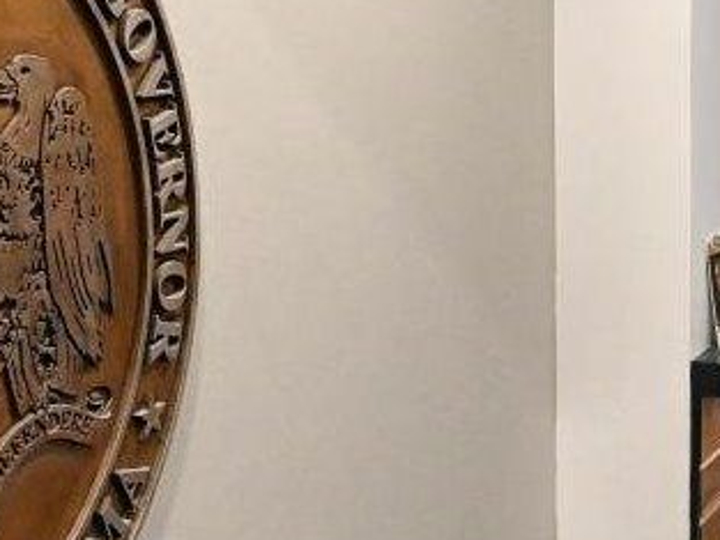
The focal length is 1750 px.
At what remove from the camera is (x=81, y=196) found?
1.30 m

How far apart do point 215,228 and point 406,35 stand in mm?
424

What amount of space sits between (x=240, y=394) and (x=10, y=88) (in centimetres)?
45

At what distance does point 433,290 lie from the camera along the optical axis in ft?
6.39

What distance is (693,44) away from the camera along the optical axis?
88.8 inches

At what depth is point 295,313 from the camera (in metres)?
1.67

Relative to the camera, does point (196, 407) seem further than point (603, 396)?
No

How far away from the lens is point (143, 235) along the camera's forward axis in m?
1.38

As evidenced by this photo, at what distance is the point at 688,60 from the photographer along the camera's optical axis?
225cm

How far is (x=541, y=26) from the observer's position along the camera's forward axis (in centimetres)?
226

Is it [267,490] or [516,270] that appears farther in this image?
[516,270]

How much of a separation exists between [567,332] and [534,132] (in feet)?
0.94

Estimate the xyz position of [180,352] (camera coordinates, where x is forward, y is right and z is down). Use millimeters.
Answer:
(1446, -147, 69)

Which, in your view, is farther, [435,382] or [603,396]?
[603,396]

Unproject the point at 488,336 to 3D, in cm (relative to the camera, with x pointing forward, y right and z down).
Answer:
(212, 16, 8)

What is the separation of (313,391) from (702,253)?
870 millimetres

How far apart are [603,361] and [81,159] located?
1.18 m

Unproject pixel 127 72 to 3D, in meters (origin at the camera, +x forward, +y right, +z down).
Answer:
(1.35, -0.18, -0.15)

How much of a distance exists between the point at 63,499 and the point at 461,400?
81 cm

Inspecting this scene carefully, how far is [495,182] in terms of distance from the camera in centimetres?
212

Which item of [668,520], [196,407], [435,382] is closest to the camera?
[196,407]

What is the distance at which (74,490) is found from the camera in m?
1.32

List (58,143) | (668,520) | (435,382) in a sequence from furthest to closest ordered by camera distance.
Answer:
1. (668,520)
2. (435,382)
3. (58,143)
